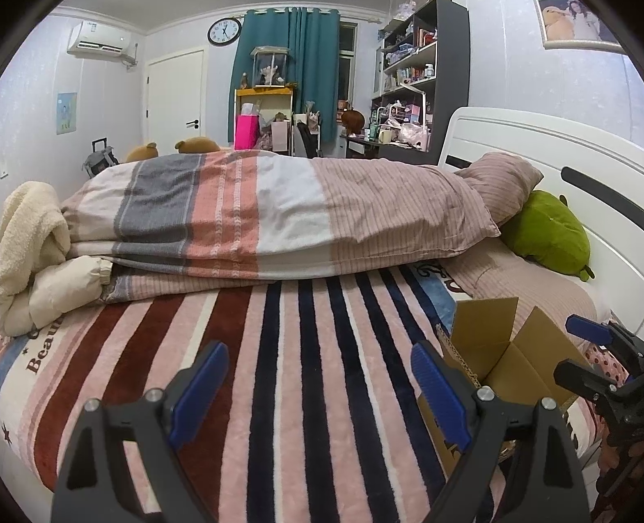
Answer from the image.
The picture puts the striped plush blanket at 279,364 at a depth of 37.1 cm.
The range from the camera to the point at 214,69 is 210.7 cm.
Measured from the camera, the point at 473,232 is 52.3 cm away.
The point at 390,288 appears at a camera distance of 58.3 cm.
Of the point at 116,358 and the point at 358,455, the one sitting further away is the point at 116,358.
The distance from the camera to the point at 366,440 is 26.5 cm.
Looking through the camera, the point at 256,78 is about 211.0 cm away.
